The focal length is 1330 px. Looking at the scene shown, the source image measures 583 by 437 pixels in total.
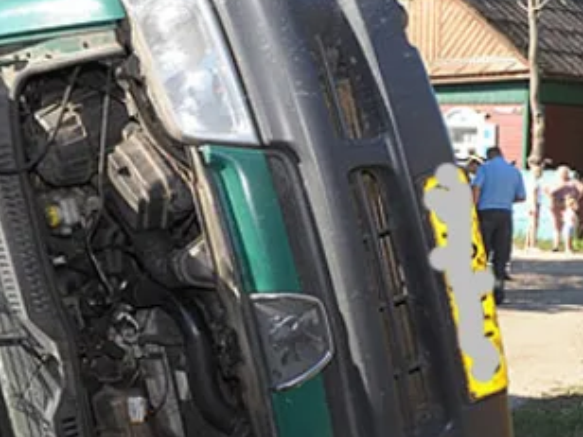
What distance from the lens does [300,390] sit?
3.22m

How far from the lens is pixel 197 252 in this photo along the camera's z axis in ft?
11.5

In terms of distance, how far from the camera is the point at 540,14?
33143mm

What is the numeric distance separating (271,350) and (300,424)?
0.19 m

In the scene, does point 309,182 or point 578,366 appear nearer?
point 309,182

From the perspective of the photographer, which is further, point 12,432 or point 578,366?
point 578,366

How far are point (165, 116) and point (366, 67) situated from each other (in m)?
0.53

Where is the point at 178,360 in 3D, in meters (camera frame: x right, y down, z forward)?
(-0.30, 0.39, 3.60)

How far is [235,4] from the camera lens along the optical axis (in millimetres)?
3304

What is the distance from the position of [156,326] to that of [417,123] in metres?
0.88

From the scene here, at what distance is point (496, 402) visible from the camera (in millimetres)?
3601

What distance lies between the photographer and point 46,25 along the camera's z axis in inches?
135

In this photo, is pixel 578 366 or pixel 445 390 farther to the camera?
pixel 578 366

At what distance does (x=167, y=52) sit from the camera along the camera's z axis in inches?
131

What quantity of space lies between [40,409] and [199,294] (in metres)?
0.53

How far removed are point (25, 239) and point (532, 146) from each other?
26457 mm

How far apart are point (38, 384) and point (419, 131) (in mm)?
1202

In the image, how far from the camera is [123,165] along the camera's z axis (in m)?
3.62

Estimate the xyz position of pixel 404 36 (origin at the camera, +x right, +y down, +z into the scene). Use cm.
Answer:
(29, -47, 355)

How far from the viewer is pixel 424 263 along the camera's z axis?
11.3 ft

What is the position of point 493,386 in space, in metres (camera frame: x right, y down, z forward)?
(0.53, 0.45, 3.59)
